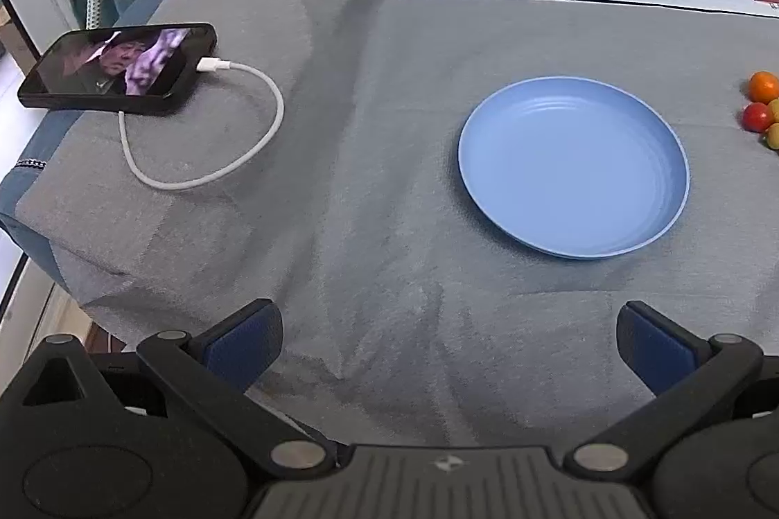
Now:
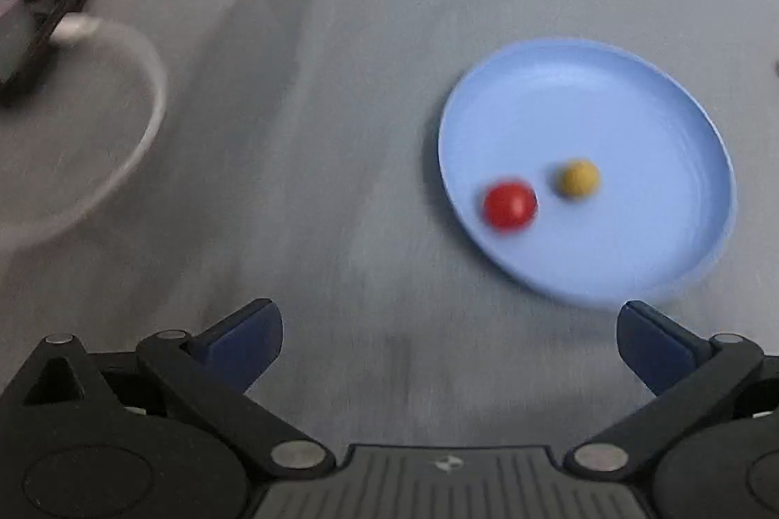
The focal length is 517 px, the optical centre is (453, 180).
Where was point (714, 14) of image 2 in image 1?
[685, 48]
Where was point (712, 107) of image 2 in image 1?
[678, 121]
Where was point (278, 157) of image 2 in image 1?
[341, 169]
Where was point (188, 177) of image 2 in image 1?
[282, 172]
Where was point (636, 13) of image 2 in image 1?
[617, 53]
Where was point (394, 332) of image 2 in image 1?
[427, 284]
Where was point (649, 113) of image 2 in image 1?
[622, 127]
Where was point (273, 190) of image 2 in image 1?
[338, 192]
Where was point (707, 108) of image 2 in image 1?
[674, 122]
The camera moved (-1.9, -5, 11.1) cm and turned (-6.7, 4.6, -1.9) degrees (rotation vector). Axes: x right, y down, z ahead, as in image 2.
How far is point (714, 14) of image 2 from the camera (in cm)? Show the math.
Match in image 1: (685, 48)
Lens distortion: too large to triangulate
Depth ≈ 43.5 cm
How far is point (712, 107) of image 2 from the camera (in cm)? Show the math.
Match in image 1: (678, 121)
Lens distortion: too large to triangulate
Depth ≈ 37.3 cm
